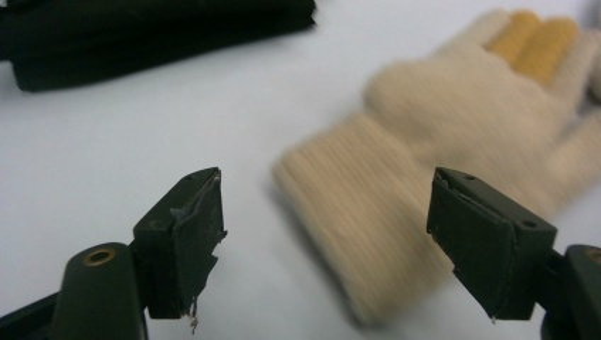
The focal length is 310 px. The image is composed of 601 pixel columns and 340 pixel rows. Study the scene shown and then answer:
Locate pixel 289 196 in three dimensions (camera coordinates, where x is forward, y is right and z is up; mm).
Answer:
(130, -4, -11)

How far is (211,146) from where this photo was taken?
161 millimetres

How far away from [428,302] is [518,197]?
5.6 centimetres

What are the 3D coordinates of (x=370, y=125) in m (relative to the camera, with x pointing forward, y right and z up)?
(0.132, 0.030, 0.019)

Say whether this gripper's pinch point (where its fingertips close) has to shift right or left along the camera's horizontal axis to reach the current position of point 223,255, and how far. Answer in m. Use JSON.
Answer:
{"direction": "left", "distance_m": 0.042}

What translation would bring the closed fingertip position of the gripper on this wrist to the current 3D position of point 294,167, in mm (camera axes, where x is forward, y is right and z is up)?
(18, -11, 7)

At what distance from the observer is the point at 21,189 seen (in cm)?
15.0

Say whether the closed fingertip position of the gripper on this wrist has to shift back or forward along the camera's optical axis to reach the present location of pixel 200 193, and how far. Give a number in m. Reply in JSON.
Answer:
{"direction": "back", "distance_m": 0.032}

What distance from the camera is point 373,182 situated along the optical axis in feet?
0.405

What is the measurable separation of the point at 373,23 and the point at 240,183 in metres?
0.147

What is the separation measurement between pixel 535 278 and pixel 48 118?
0.227 metres

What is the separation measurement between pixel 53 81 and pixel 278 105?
12.9 centimetres

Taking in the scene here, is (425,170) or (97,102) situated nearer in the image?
(425,170)

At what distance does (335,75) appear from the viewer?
0.187 meters

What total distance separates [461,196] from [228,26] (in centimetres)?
16.9

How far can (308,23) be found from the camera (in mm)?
207

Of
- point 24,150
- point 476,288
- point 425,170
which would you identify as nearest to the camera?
point 476,288

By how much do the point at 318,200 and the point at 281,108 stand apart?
70 mm

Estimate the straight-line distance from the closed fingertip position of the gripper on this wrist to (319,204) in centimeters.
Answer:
1.3

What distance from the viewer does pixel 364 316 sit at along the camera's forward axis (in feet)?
0.358

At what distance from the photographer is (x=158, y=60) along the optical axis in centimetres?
18.7

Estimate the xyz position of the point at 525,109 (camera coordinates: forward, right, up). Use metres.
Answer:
(0.141, 0.104, 0.028)

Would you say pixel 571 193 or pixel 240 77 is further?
pixel 240 77

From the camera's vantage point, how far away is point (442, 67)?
13.9 cm

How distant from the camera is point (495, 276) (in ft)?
0.220

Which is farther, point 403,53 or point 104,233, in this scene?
point 403,53

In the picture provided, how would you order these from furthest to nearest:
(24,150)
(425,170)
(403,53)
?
1. (403,53)
2. (24,150)
3. (425,170)
